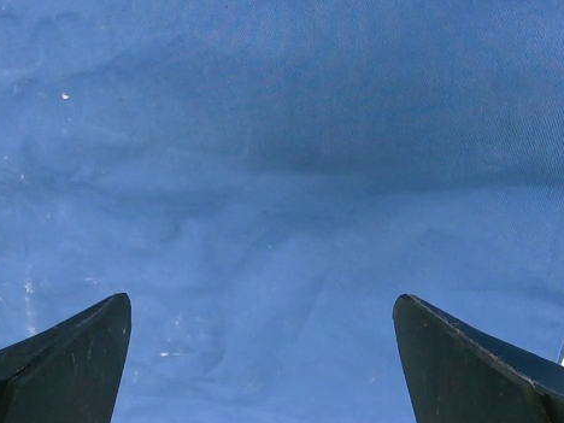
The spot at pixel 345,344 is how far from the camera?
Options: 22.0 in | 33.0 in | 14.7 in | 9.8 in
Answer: 9.8 in
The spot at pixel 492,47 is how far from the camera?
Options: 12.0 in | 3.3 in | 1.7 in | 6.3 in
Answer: 6.3 in
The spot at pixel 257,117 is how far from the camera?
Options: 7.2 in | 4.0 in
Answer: 7.2 in
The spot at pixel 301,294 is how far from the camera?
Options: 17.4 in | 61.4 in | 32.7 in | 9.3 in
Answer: 9.3 in
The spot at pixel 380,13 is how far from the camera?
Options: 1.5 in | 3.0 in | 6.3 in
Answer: 6.3 in
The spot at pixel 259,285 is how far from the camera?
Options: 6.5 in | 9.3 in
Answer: 9.3 in
